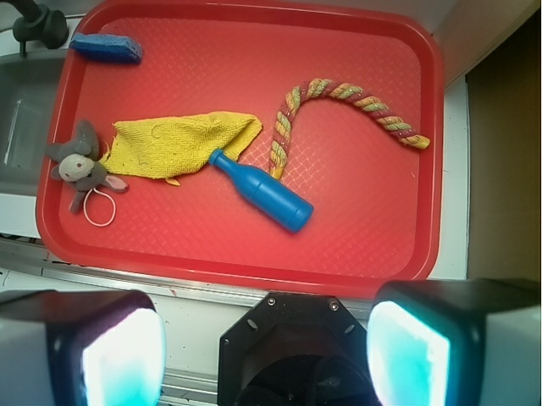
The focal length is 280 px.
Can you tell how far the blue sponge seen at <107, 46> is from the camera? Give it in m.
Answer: 0.295 metres.
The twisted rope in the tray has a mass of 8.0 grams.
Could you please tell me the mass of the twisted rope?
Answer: The twisted rope has a mass of 8.0 grams.
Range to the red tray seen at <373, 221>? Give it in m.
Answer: 0.285 metres.
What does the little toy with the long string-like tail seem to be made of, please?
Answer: It seems to be made of soft plush fabric.
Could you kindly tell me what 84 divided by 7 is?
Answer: It is 12.
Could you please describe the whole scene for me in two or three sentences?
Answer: Several small items are spread out on a tray that sits beside a sink, including a bottle, a cloth, a twisted rope, a soft toy and a small block-like object. Parts of the gripper, with two glowing pads, are visible along the bottom edge of the view.
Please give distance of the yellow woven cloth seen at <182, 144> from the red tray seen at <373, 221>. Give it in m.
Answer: 0.208 metres.
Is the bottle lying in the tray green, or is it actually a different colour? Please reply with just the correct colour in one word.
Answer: Blue
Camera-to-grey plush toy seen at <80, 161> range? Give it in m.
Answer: 0.269 metres.
